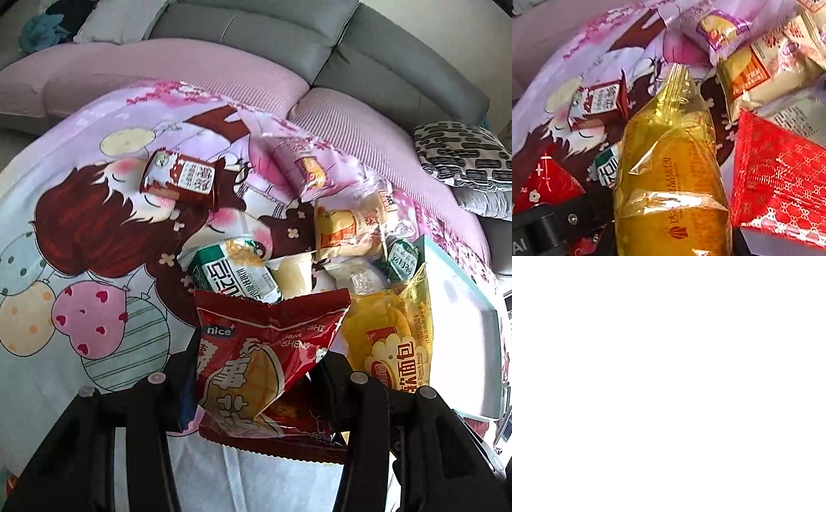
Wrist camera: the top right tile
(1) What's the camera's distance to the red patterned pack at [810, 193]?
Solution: I'd say 123 millimeters.
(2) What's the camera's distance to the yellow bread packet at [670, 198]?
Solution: I'd say 97 millimeters.
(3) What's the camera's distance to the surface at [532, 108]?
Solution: I'd say 404 millimeters.
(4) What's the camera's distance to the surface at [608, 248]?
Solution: I'd say 91 millimeters.
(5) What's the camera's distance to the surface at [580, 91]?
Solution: I'd say 320 millimeters.
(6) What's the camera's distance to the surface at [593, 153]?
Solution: I'd say 290 millimeters.
